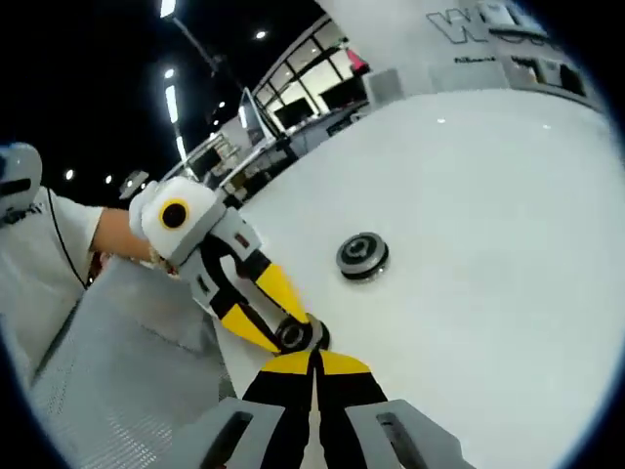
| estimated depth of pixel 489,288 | 95 mm |
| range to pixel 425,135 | 315 mm |
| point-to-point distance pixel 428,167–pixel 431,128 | 198 mm |
